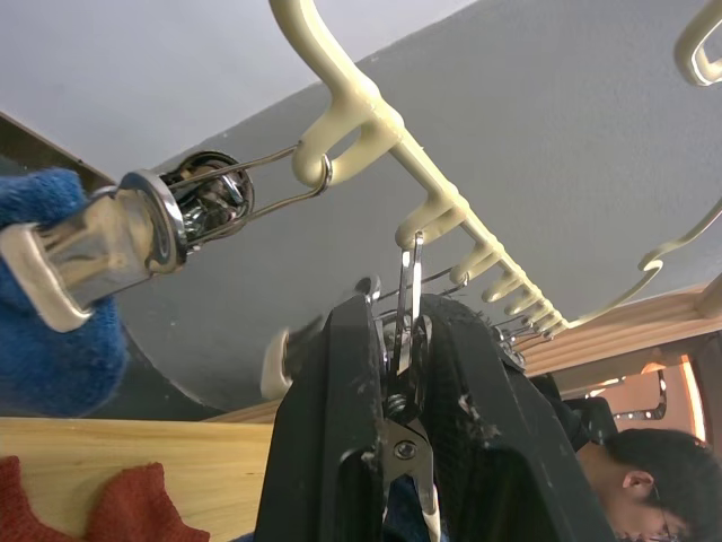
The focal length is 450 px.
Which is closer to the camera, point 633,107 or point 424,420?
point 424,420

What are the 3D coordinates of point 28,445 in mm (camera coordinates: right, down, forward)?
(-166, 92, 225)

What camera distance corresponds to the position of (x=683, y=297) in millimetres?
417

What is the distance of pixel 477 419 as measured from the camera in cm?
6.1

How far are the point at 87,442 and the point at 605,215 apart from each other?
0.746 m

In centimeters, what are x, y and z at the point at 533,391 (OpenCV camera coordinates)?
(2.9, 2.0, 7.0)

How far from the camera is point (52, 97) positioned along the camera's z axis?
0.868 metres

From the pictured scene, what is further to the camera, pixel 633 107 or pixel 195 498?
pixel 633 107

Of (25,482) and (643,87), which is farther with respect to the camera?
(643,87)

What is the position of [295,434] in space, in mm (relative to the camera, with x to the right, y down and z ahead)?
(-8, 24, 62)

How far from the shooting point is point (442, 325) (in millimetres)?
79

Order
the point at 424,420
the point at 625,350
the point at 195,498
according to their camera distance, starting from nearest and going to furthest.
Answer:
1. the point at 424,420
2. the point at 195,498
3. the point at 625,350

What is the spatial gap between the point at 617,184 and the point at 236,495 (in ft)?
2.293

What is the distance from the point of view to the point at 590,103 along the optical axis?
71.6cm

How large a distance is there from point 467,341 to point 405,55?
2.907ft

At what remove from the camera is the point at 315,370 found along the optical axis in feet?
0.240

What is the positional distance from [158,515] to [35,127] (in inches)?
37.67

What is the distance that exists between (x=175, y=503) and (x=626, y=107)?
2.626 ft

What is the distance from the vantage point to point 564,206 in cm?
72.7

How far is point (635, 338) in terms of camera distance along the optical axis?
1.435ft

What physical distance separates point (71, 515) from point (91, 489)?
15mm

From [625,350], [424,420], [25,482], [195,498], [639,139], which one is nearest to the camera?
[424,420]

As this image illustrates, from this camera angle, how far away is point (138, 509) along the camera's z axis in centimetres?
26.2
